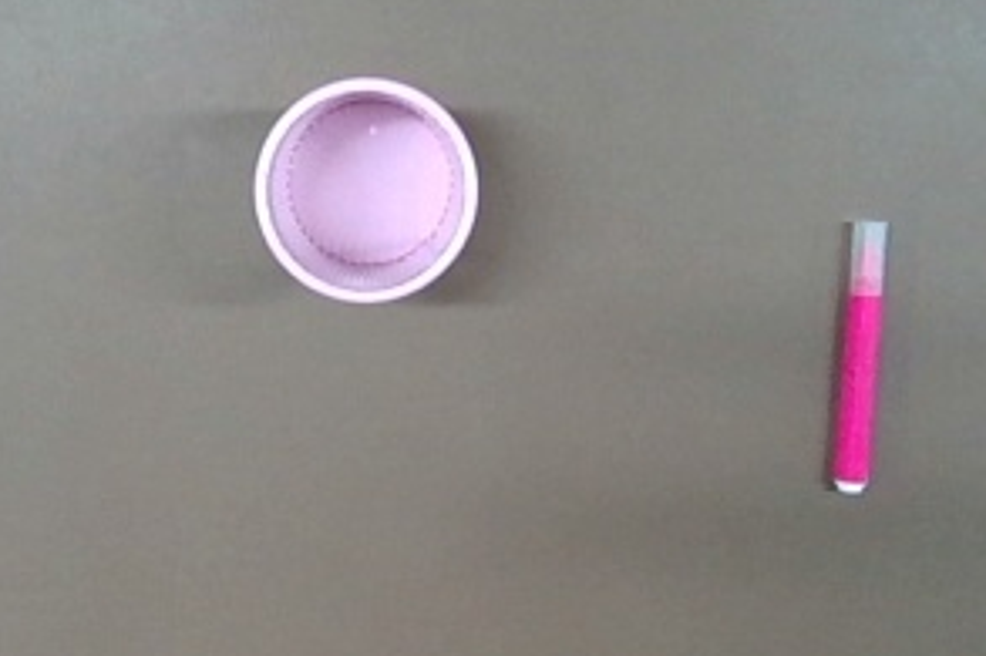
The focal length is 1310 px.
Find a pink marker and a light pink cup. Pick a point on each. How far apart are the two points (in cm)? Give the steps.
Pink marker: at (869, 233), depth: about 61.7 cm
Light pink cup: at (368, 173), depth: about 61.3 cm
Offset across the image: about 24.0 cm
Depth offset = 61.7 - 61.3 = 0.4 cm
Total distance = sqrt(offset across the image^2 + depth offset^2) = sqrt(24.0^2 + 0.4^2) = 24.0 cm
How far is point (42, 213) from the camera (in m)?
0.628
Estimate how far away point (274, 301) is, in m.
0.634
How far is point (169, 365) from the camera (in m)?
0.641
